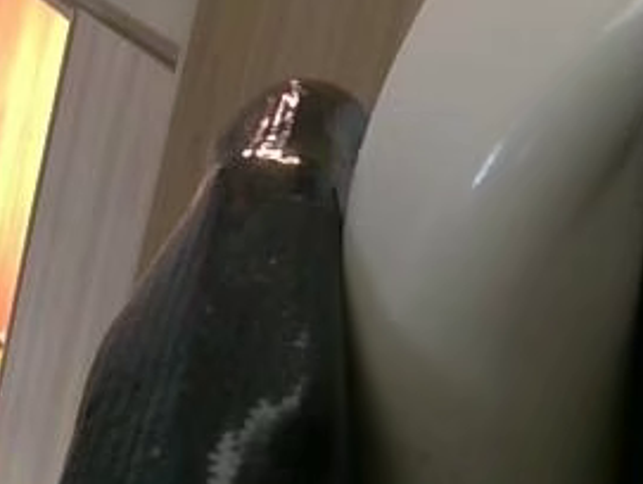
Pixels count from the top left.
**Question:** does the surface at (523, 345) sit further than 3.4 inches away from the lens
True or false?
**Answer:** false

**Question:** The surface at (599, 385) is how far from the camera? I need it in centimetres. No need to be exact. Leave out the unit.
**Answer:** 6

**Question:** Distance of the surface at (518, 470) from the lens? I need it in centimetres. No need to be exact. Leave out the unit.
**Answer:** 6

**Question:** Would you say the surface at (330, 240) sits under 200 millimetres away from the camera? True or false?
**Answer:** true

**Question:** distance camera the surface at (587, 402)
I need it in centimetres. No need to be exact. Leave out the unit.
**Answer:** 6

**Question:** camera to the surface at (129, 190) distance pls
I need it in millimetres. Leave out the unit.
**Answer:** 864

